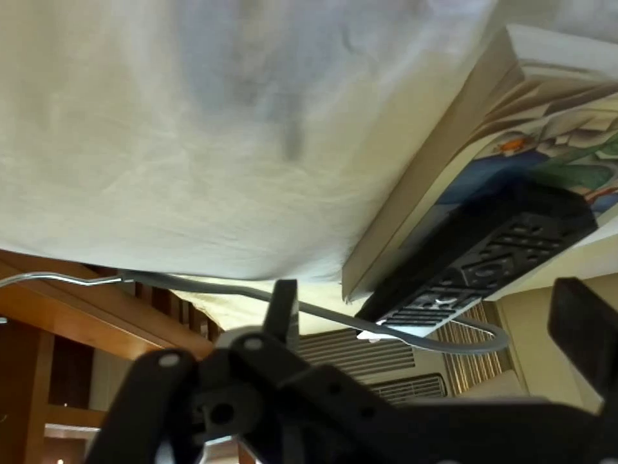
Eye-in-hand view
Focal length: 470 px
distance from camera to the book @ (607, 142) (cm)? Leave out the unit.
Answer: 19.3
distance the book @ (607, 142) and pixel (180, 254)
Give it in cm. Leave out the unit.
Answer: 21.2
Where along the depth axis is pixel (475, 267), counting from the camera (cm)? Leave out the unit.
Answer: 23.2
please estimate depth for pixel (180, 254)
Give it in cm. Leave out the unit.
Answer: 26.0
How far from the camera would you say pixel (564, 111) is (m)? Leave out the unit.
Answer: 0.173
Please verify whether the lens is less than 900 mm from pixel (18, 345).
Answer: Yes.
